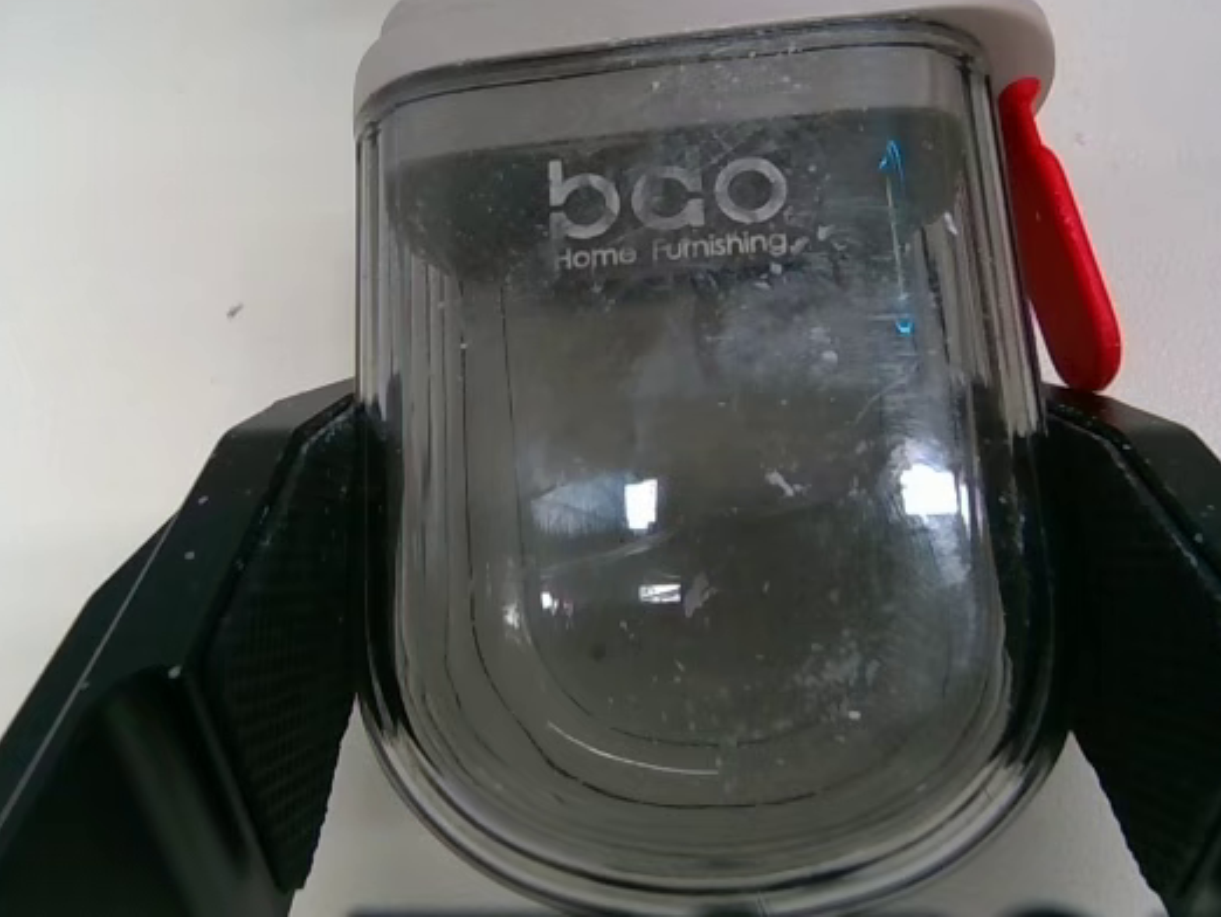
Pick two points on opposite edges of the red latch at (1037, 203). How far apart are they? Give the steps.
True span ≈ 3.1 cm
Opposite edges: (1002, 94), (1099, 389)
Span in the image = sqrt((1099 - 1002)^2 + (389 - 94)^2) = 311 px
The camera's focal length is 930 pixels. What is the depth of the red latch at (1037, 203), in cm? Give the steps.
Distance from the camera = focal length * true span / span in the image = 930 * 3.1 / 311 = 9.3 cm
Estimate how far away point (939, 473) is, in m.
0.077
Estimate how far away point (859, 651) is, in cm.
7.5
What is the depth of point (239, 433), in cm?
8.2
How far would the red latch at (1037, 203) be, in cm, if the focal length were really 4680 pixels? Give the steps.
Distance from the camera = focal length * true span / span in the image = 4680 * 3.1 / 311 = 46.6 cm
